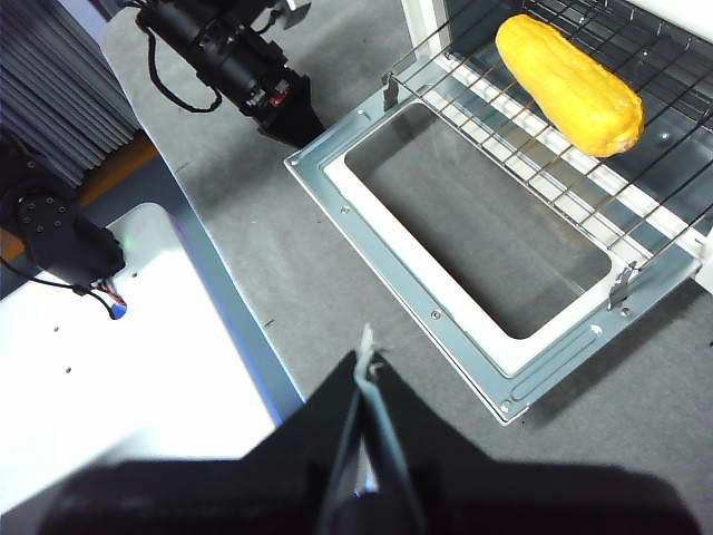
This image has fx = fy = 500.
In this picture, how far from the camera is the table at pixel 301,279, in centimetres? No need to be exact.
44 centimetres
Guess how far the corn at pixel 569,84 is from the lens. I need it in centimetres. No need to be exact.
31 centimetres
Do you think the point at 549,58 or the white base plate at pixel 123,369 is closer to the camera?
the point at 549,58
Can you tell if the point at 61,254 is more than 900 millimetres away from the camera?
no
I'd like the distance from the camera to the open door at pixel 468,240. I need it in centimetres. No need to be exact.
42 centimetres
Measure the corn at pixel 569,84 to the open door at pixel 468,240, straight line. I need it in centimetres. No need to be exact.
15 centimetres
